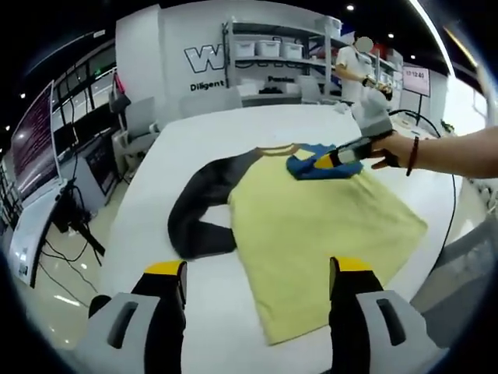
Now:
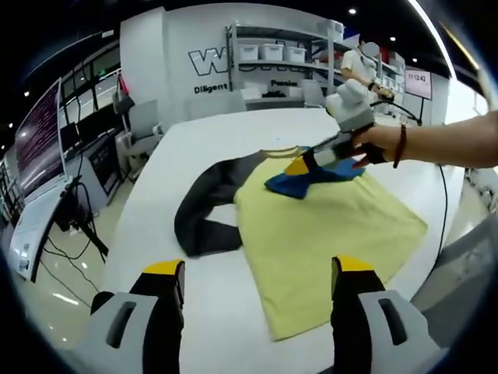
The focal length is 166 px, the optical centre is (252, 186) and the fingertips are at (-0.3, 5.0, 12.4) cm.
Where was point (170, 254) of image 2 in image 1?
[165, 256]
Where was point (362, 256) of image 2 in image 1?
[360, 256]
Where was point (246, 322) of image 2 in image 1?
[241, 326]
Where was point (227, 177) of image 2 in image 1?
[221, 176]
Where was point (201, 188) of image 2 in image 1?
[194, 188]
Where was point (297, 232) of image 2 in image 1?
[293, 233]
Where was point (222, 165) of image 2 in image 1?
[216, 164]
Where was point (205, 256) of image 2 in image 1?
[199, 258]
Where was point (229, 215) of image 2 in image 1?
[223, 216]
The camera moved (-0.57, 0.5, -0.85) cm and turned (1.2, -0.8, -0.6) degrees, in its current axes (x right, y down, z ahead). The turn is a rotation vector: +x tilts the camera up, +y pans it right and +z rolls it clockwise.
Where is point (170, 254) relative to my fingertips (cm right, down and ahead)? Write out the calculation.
In image 1: (165, 256)
Lens distortion: too large to triangulate
Depth ≈ 22.2 cm
Right of the camera ≈ -12.9 cm
Down from the camera ≈ 10.6 cm
Offset = (right, down, depth) - fingertips = (-12.9, 10.6, 22.2) - (-0.3, 5.0, 12.4) = (-12.6, 5.6, 9.8) cm
Between the fingers? no
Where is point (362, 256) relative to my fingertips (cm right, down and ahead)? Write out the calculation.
In image 1: (360, 256)
Lens distortion: too large to triangulate
Depth ≈ 19.4 cm
Right of the camera ≈ 16.7 cm
Down from the camera ≈ 10.6 cm
Offset = (right, down, depth) - fingertips = (16.7, 10.6, 19.4) - (-0.3, 5.0, 12.4) = (17.0, 5.6, 7.0) cm
Between the fingers? no
